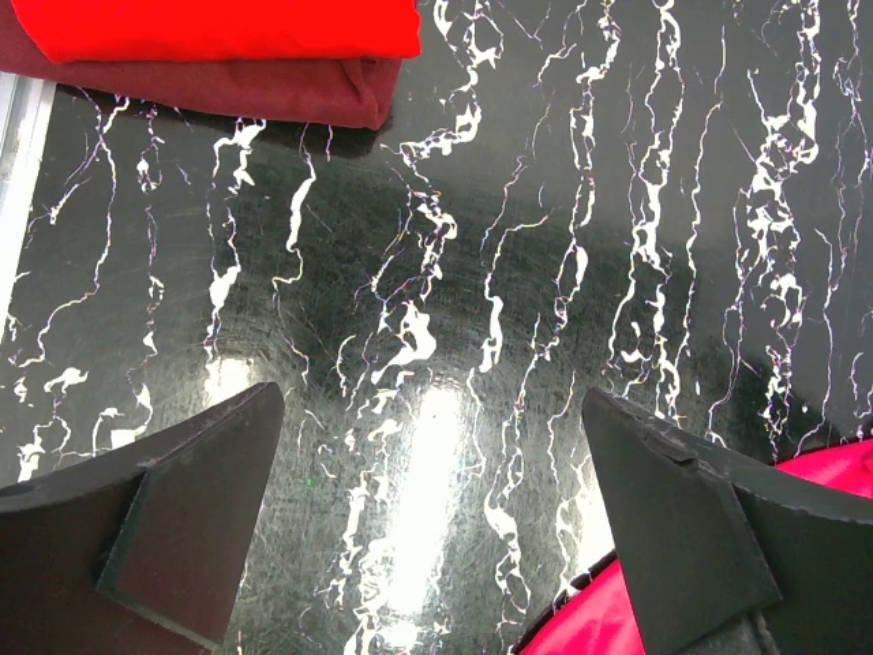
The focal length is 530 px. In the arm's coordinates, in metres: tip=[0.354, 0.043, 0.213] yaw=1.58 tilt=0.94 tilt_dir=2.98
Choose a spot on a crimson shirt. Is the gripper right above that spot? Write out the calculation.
Crimson shirt: at (600, 621)
Spot straight below the gripper: (362, 376)
Gap right in the image ≈ 0.168 m
Gap up in the image ≈ -0.170 m
Image right, in the arm's axes = (cos(yaw), sin(yaw)) = (cos(1.58), sin(1.58)) = (-0.009, 1.000)
Image up, in the arm's axes = (-sin(yaw), cos(yaw)) = (-1.000, -0.009)
Move = gap right * image right + gap up * image up = 0.168 * (-0.009, 1.000) + (-0.170) * (-1.000, -0.009) = (0.168, 0.170) m
New position = tip + move = (0.354, 0.043) + (0.168, 0.170) = (0.522, 0.213) m
Distance to move = sqrt(0.168^2 + 0.170^2) = 0.239 m
Lined up (within 0.02 m)? 0.239 >= 0.02, so no
